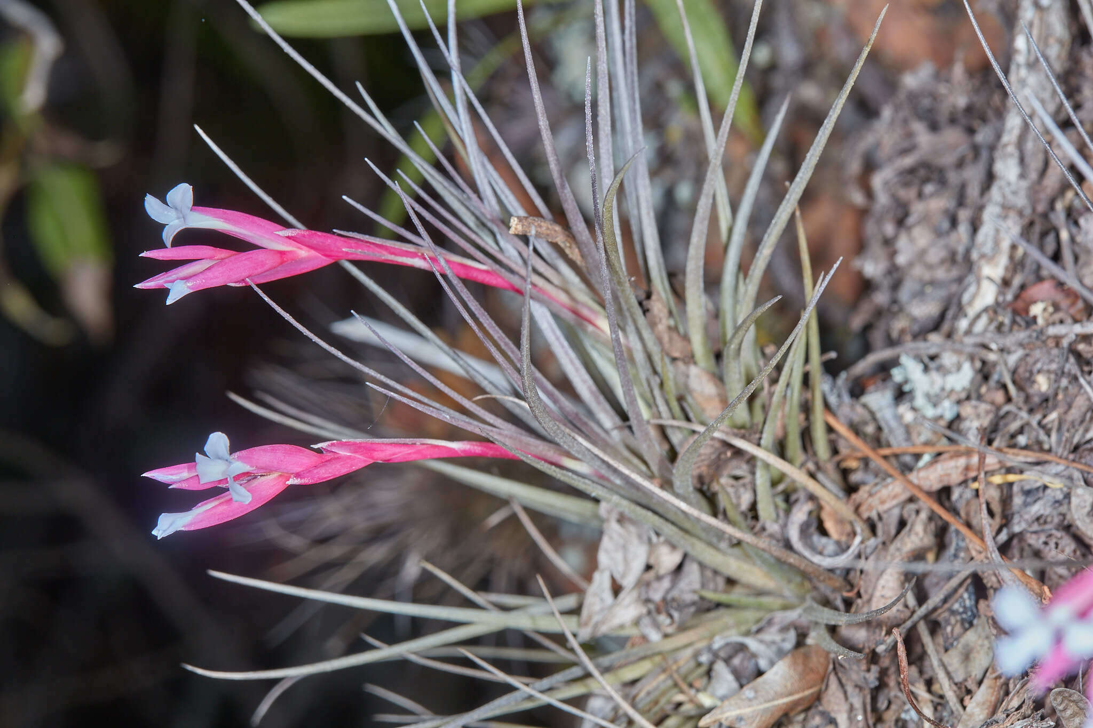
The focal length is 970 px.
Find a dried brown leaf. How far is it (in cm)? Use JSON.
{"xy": [925, 480], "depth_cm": 18.4}
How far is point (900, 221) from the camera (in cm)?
24.1
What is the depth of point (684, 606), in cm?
19.3
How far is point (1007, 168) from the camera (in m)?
0.20
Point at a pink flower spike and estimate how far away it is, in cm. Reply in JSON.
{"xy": [296, 255], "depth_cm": 16.3}
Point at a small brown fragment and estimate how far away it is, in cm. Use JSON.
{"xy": [547, 233], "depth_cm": 17.0}
